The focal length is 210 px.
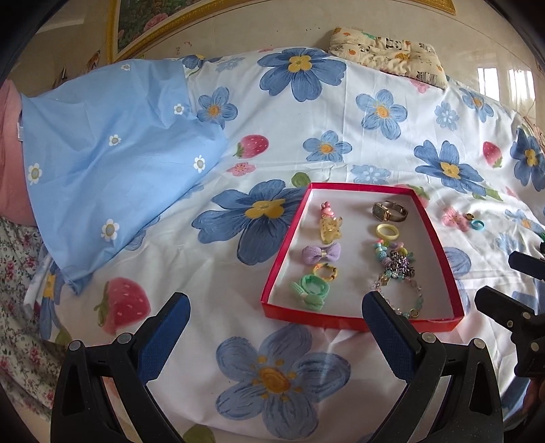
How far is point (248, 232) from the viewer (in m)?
0.366

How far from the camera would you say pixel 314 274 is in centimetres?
24.8

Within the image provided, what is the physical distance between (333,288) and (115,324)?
0.925ft

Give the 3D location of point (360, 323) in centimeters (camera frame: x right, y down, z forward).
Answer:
(7.8, 8.2, 16.9)

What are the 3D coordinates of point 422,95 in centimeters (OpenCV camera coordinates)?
(49.2, -46.2, 45.9)

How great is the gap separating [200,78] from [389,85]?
676mm

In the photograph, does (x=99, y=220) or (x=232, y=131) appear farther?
(x=232, y=131)

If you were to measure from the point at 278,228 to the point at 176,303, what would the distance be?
274mm

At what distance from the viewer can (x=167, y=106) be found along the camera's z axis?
23.04 inches

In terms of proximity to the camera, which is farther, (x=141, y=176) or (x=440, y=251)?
(x=141, y=176)

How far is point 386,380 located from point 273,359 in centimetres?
11.2

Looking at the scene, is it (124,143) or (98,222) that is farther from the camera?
(124,143)

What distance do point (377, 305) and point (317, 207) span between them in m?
0.297

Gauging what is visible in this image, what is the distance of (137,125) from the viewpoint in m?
0.515

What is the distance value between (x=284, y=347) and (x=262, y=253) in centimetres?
15.7

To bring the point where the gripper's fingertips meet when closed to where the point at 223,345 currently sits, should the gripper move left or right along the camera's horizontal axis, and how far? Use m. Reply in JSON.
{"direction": "left", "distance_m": 0.059}

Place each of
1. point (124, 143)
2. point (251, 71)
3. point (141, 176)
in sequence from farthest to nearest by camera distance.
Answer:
point (251, 71)
point (124, 143)
point (141, 176)

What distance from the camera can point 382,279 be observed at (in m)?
0.221

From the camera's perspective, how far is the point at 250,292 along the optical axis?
0.259 m

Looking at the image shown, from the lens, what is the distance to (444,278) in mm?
188

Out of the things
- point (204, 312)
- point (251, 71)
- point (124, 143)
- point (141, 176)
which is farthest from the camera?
point (251, 71)

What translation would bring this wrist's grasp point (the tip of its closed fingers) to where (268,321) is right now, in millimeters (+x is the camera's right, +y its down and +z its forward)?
(-8, 62, 87)

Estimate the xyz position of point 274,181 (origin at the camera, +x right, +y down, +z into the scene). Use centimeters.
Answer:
(-0.5, -13.4, 52.8)

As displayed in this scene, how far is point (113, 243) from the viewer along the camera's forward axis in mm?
324

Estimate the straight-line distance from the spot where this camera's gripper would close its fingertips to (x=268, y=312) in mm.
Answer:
87

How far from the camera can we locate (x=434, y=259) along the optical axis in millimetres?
221

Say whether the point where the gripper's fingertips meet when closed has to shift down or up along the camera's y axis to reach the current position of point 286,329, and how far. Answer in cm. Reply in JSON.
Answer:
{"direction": "down", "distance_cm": 6.6}
